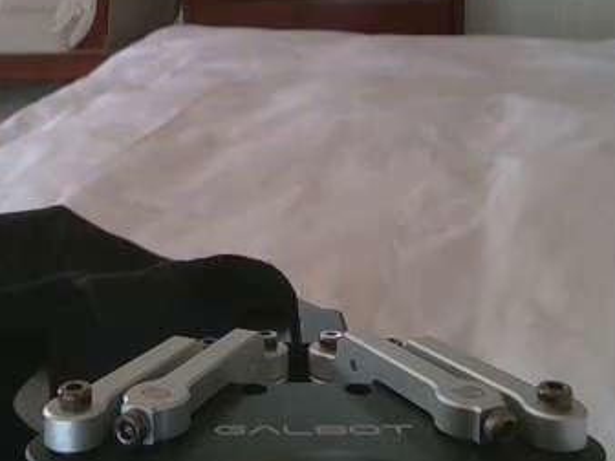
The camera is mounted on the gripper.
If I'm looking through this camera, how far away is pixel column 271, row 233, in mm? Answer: It's about 602 millimeters away.
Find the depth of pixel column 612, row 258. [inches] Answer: 20.6 inches.
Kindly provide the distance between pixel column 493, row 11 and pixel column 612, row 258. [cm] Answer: approx 280.1 centimeters
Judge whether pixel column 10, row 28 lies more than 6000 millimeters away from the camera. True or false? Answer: False.
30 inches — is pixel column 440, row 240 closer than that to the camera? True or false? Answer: True.
